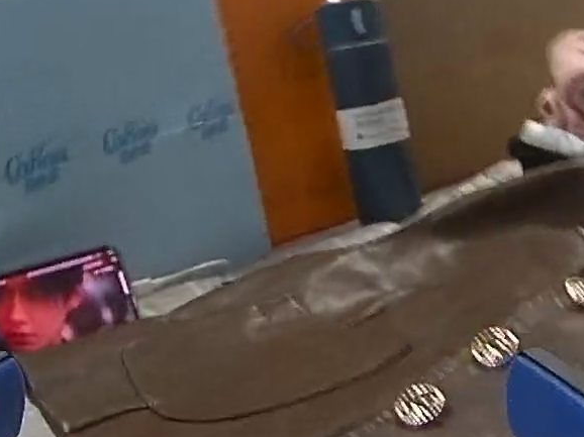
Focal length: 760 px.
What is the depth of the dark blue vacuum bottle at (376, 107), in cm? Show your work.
Real span ~ 6.4 cm
Opposite edges: (337, 115), (402, 102)
Apparent span = sqrt((402 - 337)**2 + (115 - 102)**2) = 66 px
Distance = focal length * real span / apparent span = 760 * 6.4 / 66 = 73.7 cm
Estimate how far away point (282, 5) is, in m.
0.745
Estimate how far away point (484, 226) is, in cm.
52.3
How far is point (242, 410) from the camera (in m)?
0.329
